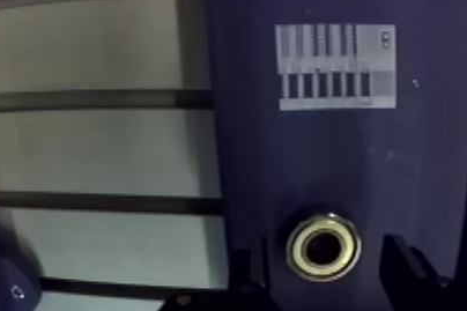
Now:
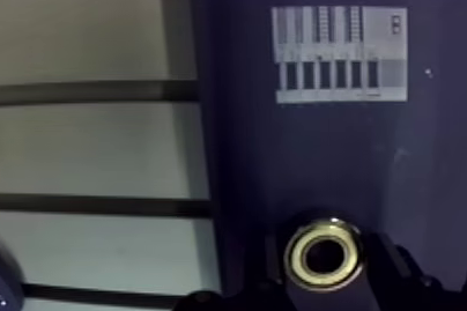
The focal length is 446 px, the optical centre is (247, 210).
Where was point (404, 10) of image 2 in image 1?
[392, 28]
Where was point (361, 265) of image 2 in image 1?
[356, 257]
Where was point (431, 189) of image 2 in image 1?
[419, 188]
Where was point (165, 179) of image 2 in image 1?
[178, 179]
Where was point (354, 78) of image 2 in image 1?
[348, 87]
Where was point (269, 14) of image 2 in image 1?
[274, 31]
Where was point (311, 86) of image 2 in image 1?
[310, 95]
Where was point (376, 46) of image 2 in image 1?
[368, 59]
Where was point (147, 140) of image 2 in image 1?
[162, 143]
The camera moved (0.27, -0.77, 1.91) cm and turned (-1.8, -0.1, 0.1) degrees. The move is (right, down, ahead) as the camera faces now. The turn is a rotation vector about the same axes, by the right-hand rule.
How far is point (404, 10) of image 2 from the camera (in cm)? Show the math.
Match in image 1: (392, 28)
Lens distortion: too large to triangulate
Depth ≈ 14.4 cm
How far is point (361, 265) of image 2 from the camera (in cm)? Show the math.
Match in image 1: (356, 257)
Lens distortion: small
With the camera's turn undone = (356, 257) rotated by (1.8, 0.1, -0.1) degrees = (357, 243)
Parallax in y = 243 - 265 = -22 px
Pixels from centre = 243 - 210 = 33 px
Depth = (focal length * move down - pixels from centre * move ahead) / parallax = (446 * (-0.77) - 33 * 1.91) / (-22) = (-343.42 - 63.03) / (-22) = -406.45 / (-22) = 18.5 cm
